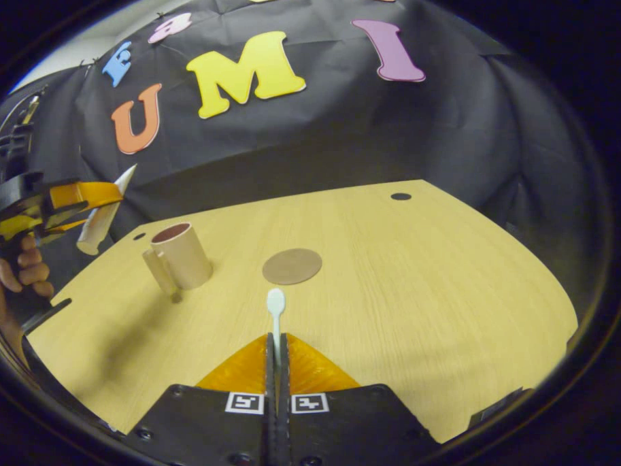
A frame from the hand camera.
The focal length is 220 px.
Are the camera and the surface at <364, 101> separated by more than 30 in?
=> Nope
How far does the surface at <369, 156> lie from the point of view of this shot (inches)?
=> Around 22.4 in.
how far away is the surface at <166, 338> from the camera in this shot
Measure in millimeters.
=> Approximately 202 mm.
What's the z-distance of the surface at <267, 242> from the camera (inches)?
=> Approximately 15.9 in.
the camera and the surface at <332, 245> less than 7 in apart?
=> Nope
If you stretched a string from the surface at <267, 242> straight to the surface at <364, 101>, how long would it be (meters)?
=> It's about 0.495 m.
